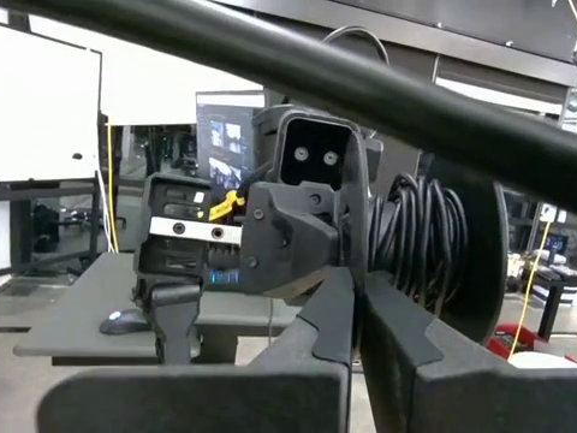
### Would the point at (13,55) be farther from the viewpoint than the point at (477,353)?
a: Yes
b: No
a: Yes

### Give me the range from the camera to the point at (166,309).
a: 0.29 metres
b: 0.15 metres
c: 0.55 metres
c: 0.55 metres

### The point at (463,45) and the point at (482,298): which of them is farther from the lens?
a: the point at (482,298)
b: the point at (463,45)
b: the point at (463,45)

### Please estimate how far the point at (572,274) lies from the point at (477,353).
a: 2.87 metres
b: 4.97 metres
a: 2.87 metres

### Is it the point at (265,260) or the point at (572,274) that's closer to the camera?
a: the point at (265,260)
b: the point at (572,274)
a: the point at (265,260)

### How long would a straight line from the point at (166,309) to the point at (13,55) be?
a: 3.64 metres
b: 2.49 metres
b: 2.49 metres

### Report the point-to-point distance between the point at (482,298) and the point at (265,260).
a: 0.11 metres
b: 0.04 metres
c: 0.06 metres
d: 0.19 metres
a: 0.11 metres

